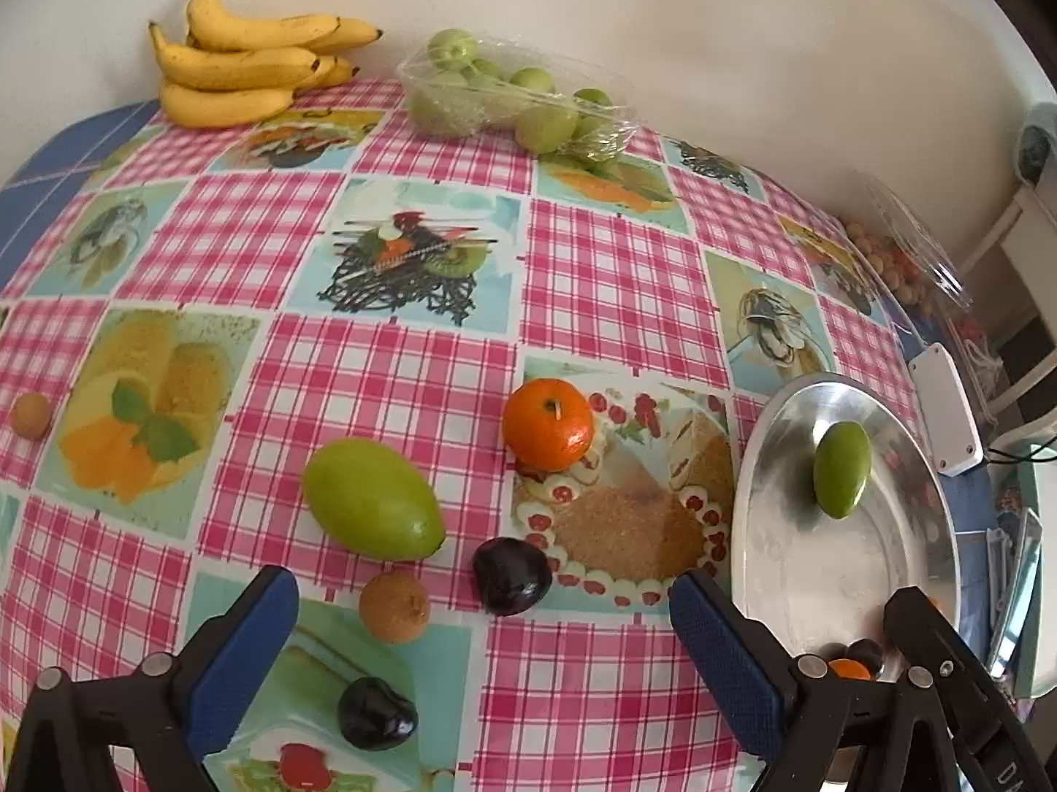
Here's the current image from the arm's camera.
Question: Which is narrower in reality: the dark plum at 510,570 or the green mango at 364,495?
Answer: dark plum

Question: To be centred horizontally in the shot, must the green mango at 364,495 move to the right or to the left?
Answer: right

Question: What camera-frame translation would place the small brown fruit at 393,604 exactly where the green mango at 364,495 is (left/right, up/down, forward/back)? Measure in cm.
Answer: 0.9 left, 3.6 up and 0.3 forward

